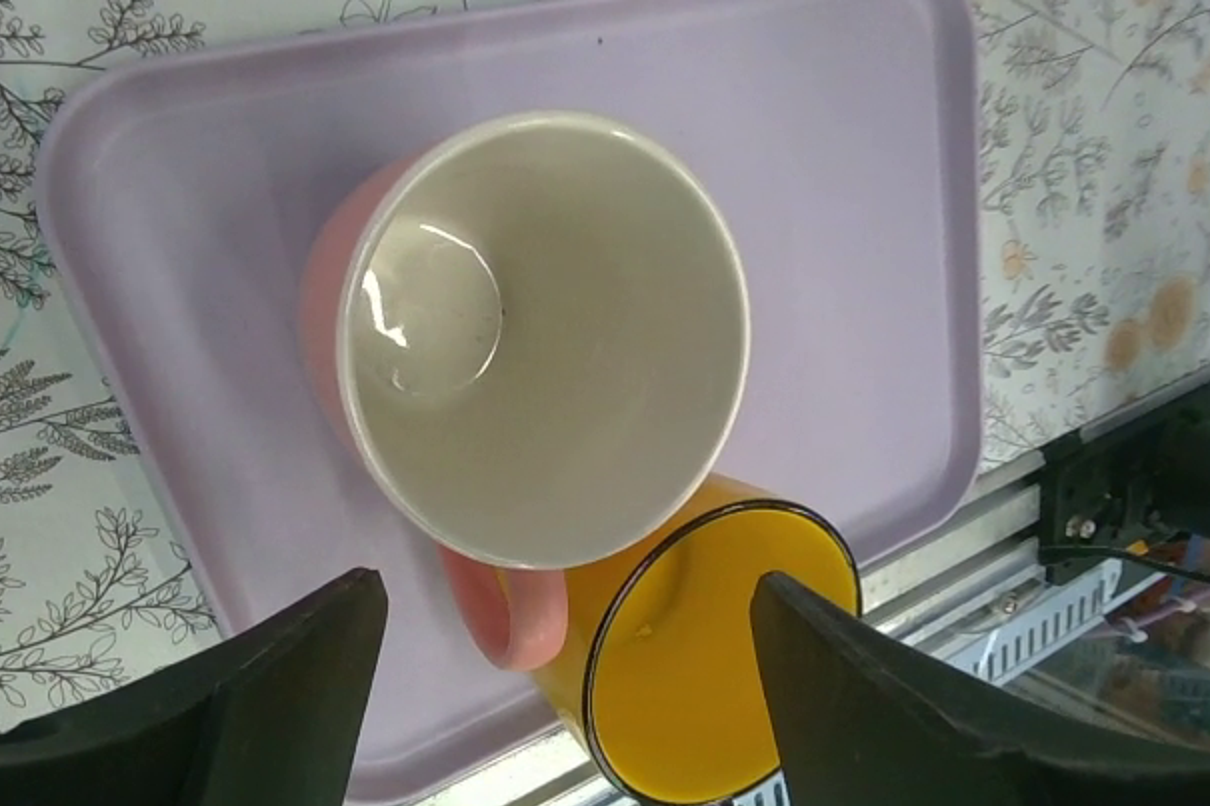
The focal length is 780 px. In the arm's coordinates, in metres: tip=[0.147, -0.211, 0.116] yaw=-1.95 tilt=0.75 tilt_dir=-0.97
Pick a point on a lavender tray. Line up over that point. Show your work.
Lavender tray: at (883, 199)
Going straight down, the gripper lands at: (534, 563)
Offset right in the image ≈ 0.186 m
Offset up in the image ≈ 0.085 m
Image right, in the arm's axes = (cos(yaw), sin(yaw)) = (cos(-1.95), sin(-1.95)) = (-0.370, -0.929)
Image up, in the arm's axes = (-sin(yaw), cos(yaw)) = (0.929, -0.370)
Move = offset right × image right + offset up × image up = 0.186 × (-0.370, -0.929) + 0.085 × (0.929, -0.370) = (0.010, -0.204) m
Goal = tip + move = (0.147, -0.211) + (0.010, -0.204) = (0.157, -0.415) m
Distance to move = √(0.010² + (-0.204)²) = 0.204 m
Lined up already (within 0.02 m)? 0.204 ≥ 0.02, so no
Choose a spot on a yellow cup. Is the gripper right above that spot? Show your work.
Yellow cup: at (713, 641)
Going straight down, the gripper lands at: (534, 563)
Offset right in the image ≈ 0.088 m
Offset up in the image ≈ -0.061 m
Image right, in the arm's axes = (cos(yaw), sin(yaw)) = (cos(-1.95), sin(-1.95)) = (-0.370, -0.929)
Image up, in the arm's axes = (-sin(yaw), cos(yaw)) = (0.929, -0.370)
Move = offset right × image right + offset up × image up = 0.088 × (-0.370, -0.929) + (-0.061) × (0.929, -0.370) = (-0.089, -0.059) m
Goal = tip + move = (0.147, -0.211) + (-0.089, -0.059) = (0.058, -0.270) m
Distance to move = √((-0.089)² + (-0.059)²) = 0.107 m
Lined up (within 0.02 m)? 0.107 ≥ 0.02, so no
